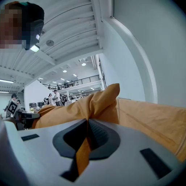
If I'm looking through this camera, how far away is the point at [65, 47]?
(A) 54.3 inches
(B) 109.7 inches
(A) 54.3 inches
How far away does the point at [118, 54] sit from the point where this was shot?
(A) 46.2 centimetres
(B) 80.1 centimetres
(B) 80.1 centimetres
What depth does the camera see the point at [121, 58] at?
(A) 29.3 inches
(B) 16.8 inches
(A) 29.3 inches
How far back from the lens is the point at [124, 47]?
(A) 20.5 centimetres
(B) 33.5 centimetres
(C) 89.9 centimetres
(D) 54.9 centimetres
(D) 54.9 centimetres
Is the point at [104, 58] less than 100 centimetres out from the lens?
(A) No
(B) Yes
(A) No
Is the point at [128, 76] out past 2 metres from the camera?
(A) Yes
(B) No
(B) No
